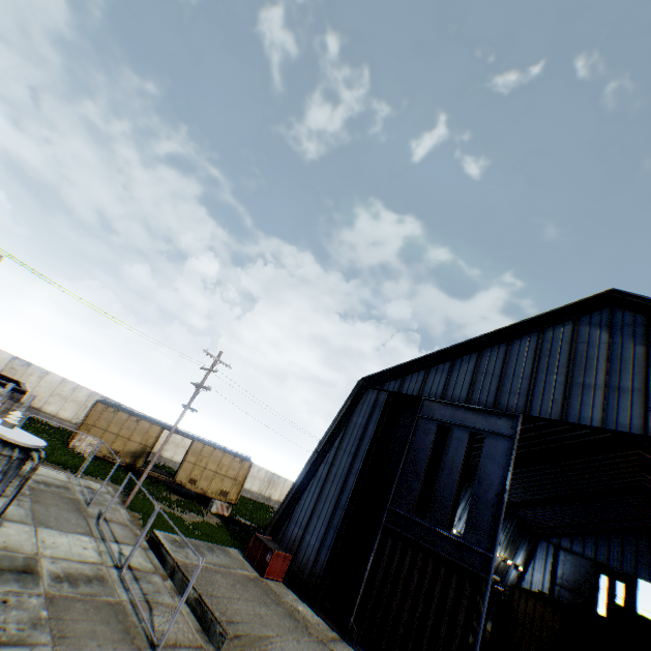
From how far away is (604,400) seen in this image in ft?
41.7

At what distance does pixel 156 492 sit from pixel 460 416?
805 inches

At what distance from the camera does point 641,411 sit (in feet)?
38.9

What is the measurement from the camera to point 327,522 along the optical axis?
16789mm

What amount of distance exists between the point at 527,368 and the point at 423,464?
6455 mm

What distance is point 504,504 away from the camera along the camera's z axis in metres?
12.6

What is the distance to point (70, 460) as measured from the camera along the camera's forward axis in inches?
788

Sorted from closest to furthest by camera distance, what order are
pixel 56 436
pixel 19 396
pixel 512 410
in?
pixel 19 396, pixel 512 410, pixel 56 436

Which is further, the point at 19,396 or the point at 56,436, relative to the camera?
the point at 56,436

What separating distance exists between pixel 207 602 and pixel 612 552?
54.8 meters

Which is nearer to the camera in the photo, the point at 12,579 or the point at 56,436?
the point at 12,579

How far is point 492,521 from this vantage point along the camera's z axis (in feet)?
41.2

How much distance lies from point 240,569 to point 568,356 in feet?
56.9

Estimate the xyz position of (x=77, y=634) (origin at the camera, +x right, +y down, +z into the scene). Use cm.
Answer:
(-582, 727, 784)

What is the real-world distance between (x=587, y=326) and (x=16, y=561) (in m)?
21.9

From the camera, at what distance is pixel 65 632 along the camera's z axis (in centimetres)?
774

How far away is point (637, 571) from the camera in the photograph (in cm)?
4001

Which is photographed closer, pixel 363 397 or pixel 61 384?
pixel 363 397

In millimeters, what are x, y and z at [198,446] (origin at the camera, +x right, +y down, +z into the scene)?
(-10157, 9750, 26613)

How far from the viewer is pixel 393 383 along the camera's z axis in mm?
19231

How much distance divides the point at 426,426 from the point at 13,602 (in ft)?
49.2

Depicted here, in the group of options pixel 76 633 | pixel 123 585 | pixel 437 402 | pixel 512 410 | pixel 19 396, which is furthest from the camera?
pixel 437 402

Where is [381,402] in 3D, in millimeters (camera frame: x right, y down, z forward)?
(3227, 4437, 19006)
